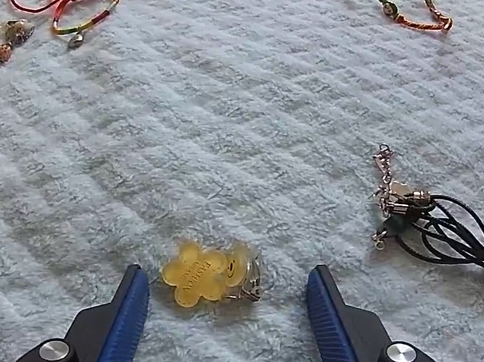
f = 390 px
2 inches wide hole, the flower-shaped charm seen at (194, 271) pass or not
(yes/no)
=> yes
camera to the flower-shaped charm seen at (194, 271) distance pls
(Unit: inches) Answer in a sentence.
=> Seen from the camera, the flower-shaped charm seen at (194, 271) lies at a depth of 4.8 inches.
